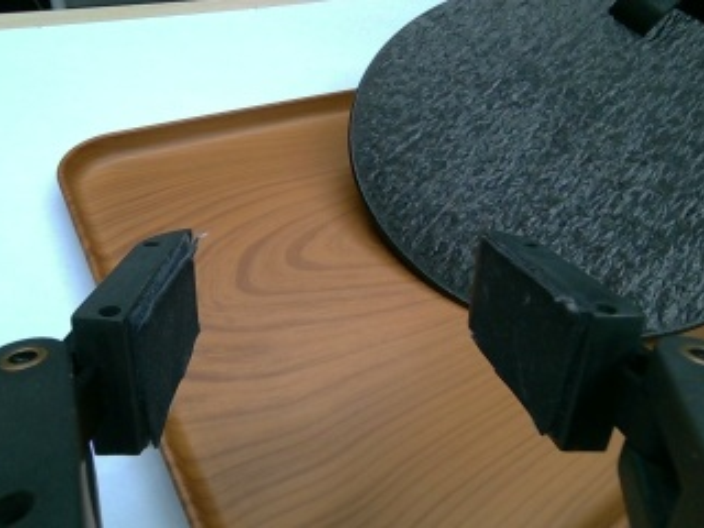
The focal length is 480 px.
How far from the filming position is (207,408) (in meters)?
0.159

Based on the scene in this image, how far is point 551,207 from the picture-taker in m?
0.235

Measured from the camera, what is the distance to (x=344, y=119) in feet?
1.050

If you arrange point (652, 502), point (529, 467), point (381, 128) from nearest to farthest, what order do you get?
point (652, 502) → point (529, 467) → point (381, 128)

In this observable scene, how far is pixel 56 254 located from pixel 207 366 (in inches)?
3.63

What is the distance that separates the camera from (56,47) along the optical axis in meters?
0.337

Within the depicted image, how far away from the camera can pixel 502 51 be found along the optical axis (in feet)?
0.884

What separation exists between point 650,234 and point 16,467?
9.86 inches

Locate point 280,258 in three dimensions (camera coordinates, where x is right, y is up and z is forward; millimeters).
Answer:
(-33, 3, 216)

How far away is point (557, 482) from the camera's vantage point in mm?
167

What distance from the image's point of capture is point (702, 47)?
0.880 feet

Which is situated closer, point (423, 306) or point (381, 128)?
point (423, 306)

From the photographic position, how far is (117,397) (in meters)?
0.071

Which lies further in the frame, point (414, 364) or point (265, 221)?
point (265, 221)

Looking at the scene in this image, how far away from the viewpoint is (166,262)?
0.088 metres

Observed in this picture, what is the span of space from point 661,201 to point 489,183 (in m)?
0.077

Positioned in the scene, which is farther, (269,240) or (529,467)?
(269,240)

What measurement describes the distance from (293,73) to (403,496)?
1.031 ft

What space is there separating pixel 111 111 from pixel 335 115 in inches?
5.70

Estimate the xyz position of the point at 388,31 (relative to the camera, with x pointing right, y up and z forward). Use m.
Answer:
(0.035, 0.228, 0.471)

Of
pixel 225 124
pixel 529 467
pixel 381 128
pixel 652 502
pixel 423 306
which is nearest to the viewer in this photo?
pixel 652 502

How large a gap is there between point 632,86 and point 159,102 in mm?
276

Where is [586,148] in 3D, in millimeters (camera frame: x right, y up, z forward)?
(115, 57, 247)
